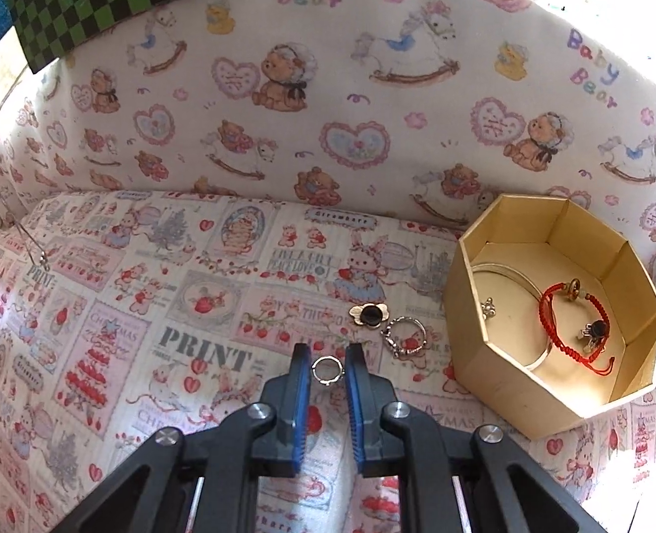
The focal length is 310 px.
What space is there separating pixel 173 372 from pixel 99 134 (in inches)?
7.40

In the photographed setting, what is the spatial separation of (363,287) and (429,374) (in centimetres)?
5.6

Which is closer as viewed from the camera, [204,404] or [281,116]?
[204,404]

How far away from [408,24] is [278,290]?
0.142 m

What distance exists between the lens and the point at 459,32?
0.288 ft

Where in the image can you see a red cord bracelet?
(573, 322)

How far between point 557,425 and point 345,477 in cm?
8.8

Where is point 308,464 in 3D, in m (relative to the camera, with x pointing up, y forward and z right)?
(-0.081, 0.105, -0.008)

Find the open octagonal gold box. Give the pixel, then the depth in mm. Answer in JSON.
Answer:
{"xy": [488, 376], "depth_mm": 100}

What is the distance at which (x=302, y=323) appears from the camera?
0.144 metres

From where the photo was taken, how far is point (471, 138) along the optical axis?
0.425ft

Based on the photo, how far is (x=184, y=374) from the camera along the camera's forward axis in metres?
0.129

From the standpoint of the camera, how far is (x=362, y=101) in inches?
5.07

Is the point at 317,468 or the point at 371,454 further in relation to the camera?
the point at 317,468

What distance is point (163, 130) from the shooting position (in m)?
0.163

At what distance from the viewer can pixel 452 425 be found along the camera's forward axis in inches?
4.32

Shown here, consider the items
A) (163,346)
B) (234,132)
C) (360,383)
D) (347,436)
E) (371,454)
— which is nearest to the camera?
(371,454)

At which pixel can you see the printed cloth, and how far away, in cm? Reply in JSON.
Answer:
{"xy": [97, 317], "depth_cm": 14.6}

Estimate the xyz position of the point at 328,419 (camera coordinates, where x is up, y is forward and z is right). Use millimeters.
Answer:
(-64, 116, 0)

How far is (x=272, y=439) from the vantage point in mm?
69

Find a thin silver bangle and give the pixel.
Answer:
[520, 280]

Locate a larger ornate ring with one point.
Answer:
(404,337)

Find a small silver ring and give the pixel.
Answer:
(328, 370)
